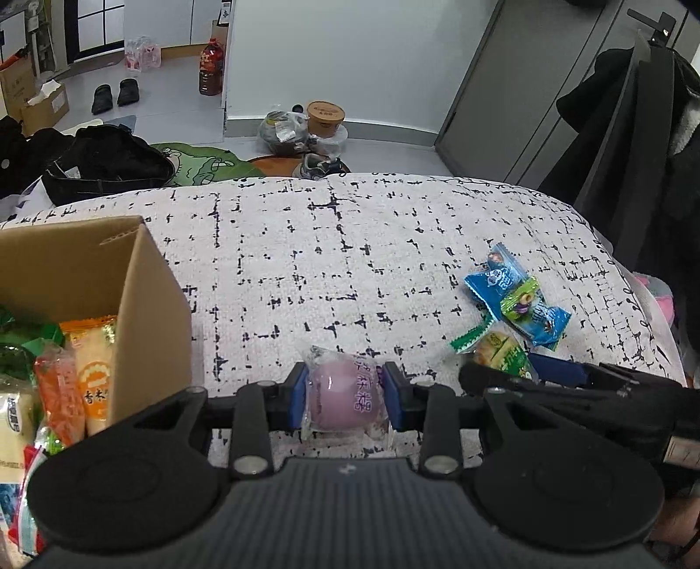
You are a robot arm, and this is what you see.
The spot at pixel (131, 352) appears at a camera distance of 9.6cm.
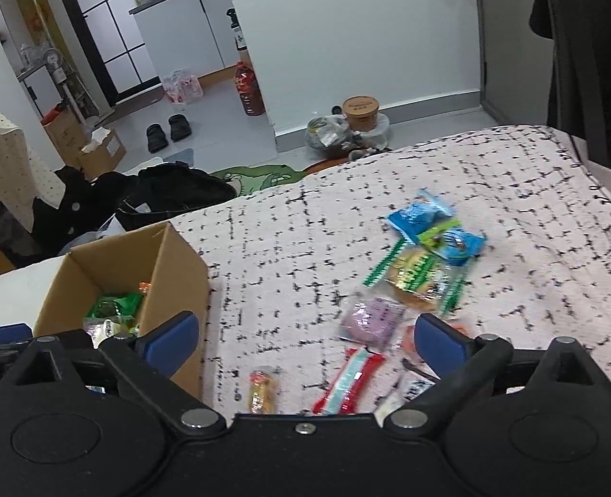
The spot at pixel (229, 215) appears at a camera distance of 46.4cm.
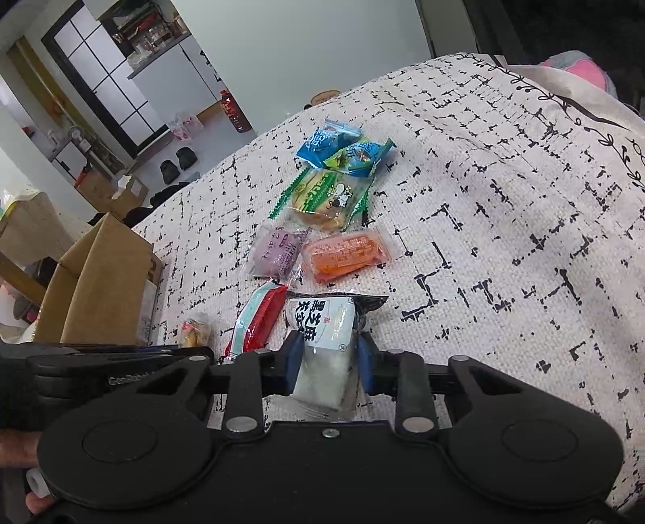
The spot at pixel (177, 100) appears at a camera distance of 195.4cm.
